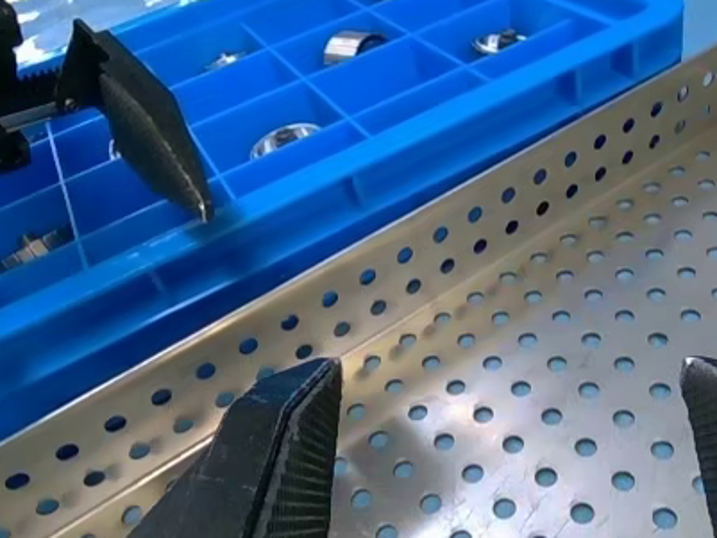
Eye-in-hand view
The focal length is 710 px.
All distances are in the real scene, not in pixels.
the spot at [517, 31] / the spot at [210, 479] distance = 0.32 metres
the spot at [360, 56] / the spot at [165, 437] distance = 0.20 metres
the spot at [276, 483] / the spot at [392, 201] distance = 0.18 metres
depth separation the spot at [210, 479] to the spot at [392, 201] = 0.17 metres
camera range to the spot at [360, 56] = 0.33 metres
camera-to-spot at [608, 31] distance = 0.26 metres
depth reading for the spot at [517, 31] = 0.35 metres
